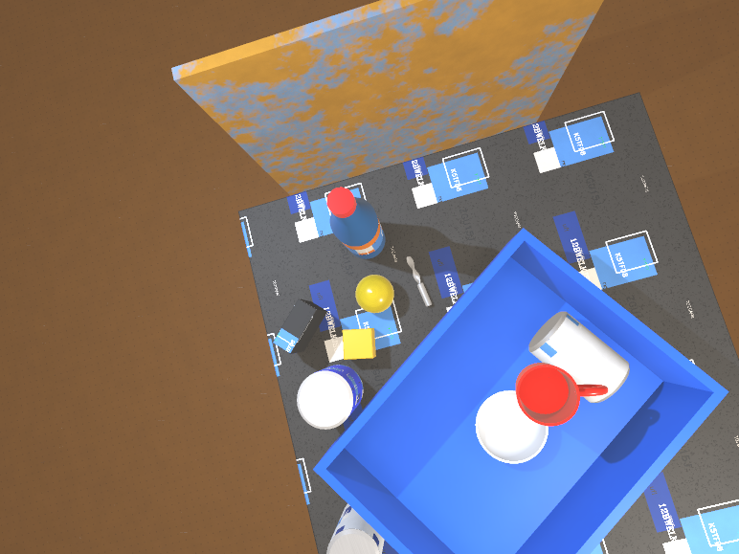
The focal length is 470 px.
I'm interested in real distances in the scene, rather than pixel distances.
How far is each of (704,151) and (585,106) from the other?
37.6 centimetres

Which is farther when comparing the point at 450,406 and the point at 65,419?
the point at 65,419

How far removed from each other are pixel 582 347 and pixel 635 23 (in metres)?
1.389

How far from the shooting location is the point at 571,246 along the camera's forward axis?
0.698m

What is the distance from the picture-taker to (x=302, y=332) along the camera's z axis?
0.653 metres

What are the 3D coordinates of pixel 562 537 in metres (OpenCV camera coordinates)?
(0.242, 0.326, 0.592)

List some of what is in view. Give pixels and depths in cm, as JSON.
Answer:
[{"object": "bowl", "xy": [508, 430], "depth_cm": 67.5}, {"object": "bottle", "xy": [355, 224], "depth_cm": 55.8}, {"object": "can", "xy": [579, 354], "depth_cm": 60.8}]

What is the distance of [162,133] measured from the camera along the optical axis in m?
1.641

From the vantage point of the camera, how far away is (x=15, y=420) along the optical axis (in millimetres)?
1590

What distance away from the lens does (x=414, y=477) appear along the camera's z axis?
68.6 cm

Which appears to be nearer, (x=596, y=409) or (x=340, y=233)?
(x=340, y=233)

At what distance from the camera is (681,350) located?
667 millimetres

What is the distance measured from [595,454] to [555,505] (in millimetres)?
91

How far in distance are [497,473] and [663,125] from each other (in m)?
1.303

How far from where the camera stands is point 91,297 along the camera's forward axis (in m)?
1.606

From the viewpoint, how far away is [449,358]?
0.699 meters

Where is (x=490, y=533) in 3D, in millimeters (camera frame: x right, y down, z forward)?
(171, 362, 667)
